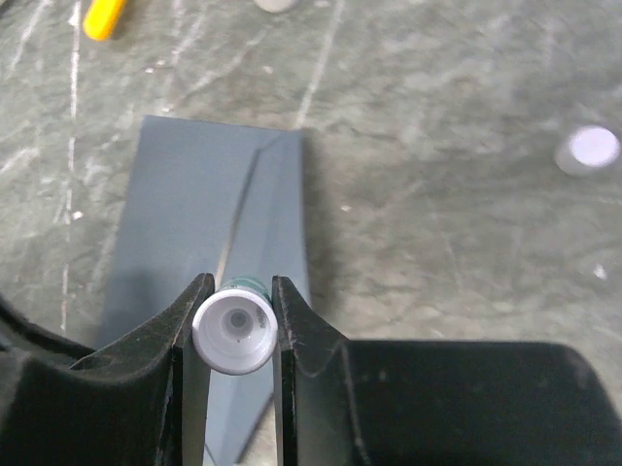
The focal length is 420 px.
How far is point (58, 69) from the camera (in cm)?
34.1
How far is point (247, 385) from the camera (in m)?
0.267
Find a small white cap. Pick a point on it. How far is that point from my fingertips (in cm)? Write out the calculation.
Where the fingertips would meet: at (245, 284), depth ≈ 14.9 cm
Small white cap: at (588, 152), depth ≈ 20.3 cm
Ahead = object depth - fingertip depth = 20.3 - 14.9 = 5.4 cm
Right of the fingertips ≈ 16.5 cm
Down from the fingertips ≈ -5.7 cm
Distance = √(ahead² + right² + down²) = √(5.4² + 16.5² + (-5.7)²) = 18.3 cm
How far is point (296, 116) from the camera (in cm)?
27.4
